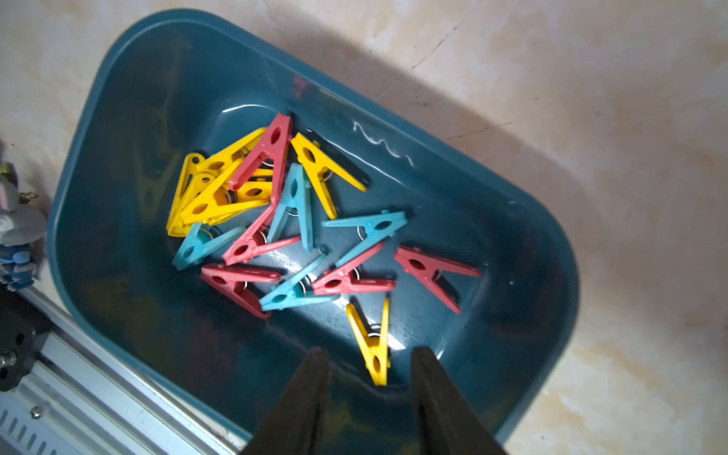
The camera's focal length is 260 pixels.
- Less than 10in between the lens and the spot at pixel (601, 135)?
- Yes.
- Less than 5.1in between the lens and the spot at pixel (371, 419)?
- No.
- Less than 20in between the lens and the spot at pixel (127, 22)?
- Yes.
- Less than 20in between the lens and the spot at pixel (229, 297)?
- Yes.
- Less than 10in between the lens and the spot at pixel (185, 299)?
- Yes.
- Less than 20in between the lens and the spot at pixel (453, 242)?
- Yes.
